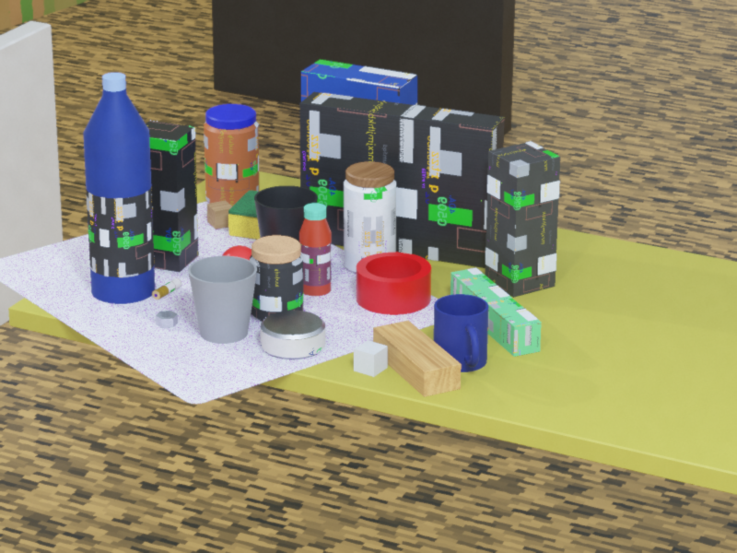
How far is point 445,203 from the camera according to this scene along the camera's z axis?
10.400 ft

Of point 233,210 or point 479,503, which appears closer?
point 233,210

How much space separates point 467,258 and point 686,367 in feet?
1.37

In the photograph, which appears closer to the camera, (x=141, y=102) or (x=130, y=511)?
(x=130, y=511)

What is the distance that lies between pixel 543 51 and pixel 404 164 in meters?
3.29

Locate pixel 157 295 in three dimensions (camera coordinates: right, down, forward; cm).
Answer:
(-28.7, 2.6, 308.1)

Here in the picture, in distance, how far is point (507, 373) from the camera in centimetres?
288.5

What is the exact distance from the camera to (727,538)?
3.94 metres

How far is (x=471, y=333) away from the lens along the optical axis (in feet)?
9.32

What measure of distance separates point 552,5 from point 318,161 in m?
3.68

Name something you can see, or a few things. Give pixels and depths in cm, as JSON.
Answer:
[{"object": "jar", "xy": [276, 276], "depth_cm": 298.2}, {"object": "battery", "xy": [167, 288], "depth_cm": 309.1}]

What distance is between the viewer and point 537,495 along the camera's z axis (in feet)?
13.37

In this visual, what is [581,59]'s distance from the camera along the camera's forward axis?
6.33 m

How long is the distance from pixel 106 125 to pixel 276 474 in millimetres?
1302

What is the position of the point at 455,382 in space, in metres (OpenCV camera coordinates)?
(0.109, 0.134, 2.838)

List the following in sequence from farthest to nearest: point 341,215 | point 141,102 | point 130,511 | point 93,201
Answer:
point 141,102 > point 130,511 > point 341,215 > point 93,201

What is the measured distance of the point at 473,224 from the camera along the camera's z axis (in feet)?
10.39

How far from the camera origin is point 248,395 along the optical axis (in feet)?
14.53
